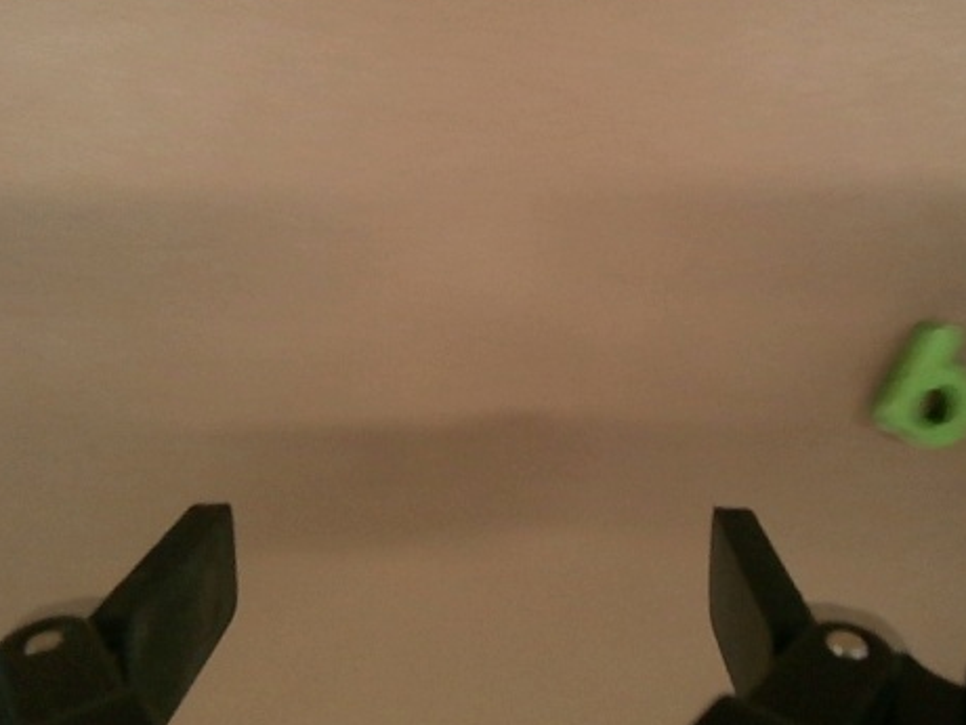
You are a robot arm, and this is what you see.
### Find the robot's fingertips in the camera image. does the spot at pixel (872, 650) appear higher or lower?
lower

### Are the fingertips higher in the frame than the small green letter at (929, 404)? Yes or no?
no

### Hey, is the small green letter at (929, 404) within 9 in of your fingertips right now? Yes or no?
yes

